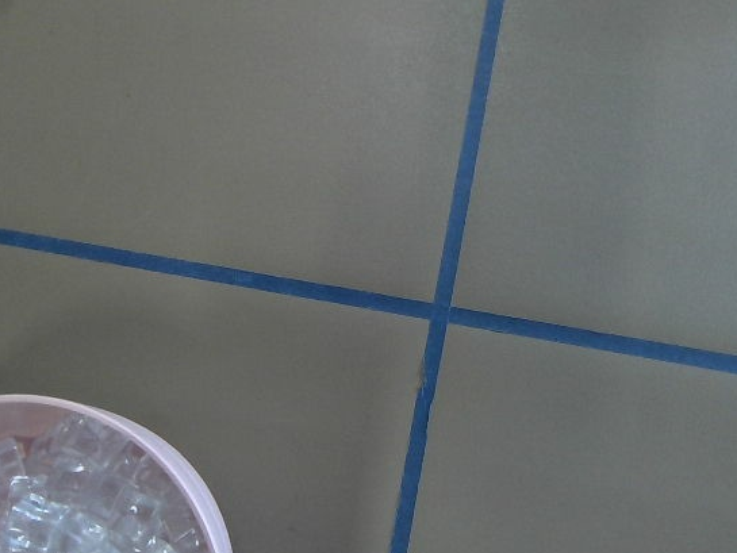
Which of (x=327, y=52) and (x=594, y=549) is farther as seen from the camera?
(x=327, y=52)

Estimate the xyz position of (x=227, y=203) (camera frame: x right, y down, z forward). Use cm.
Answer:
(-8.8, -4.6, 39.1)

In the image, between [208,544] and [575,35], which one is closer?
[208,544]

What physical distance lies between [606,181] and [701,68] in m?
0.090

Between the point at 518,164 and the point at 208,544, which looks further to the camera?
the point at 518,164

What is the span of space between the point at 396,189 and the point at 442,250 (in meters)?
0.047

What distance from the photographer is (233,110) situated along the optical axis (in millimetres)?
398

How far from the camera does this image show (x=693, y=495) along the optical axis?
1.148 feet

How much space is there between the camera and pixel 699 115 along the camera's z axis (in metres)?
0.375

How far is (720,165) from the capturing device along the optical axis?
1.216ft

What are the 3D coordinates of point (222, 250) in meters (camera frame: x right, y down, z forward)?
(-0.091, -0.016, 0.388)

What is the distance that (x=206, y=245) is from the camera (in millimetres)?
389

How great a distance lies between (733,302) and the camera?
1.183 ft

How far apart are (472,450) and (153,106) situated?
0.959 feet

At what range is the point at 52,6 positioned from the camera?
1.368 ft

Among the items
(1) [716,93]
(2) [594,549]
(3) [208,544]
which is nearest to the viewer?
(3) [208,544]

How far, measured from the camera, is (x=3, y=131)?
0.408 m

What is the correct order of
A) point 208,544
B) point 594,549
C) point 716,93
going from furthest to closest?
point 716,93 → point 594,549 → point 208,544

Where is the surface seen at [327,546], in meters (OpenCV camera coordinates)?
(-0.024, 0.158, 0.361)

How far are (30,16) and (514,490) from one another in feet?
1.417

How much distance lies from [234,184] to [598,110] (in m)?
0.227

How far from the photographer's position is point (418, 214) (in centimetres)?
38.1

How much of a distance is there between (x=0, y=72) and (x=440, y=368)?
0.346 m
